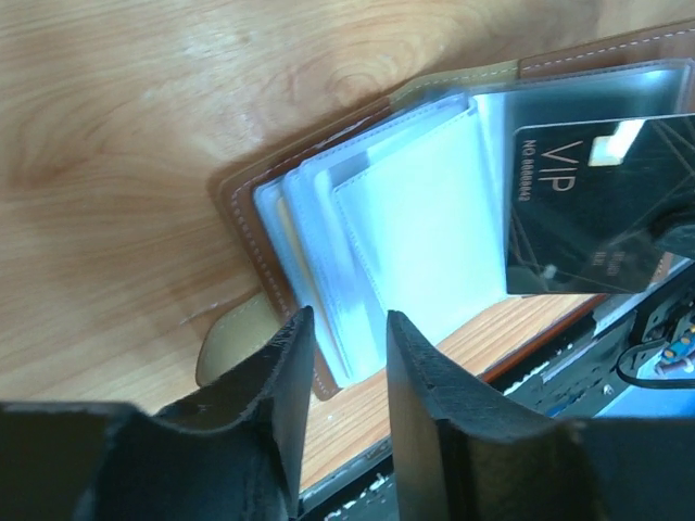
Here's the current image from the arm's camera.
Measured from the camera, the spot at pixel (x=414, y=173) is 0.140m away.
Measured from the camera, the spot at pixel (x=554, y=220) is 0.159m away.
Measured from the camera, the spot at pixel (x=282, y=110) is 0.127m away.
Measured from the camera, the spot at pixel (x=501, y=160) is 0.150m away.
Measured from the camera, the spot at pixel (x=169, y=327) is 0.139m away.
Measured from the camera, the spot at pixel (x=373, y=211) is 0.141m away.
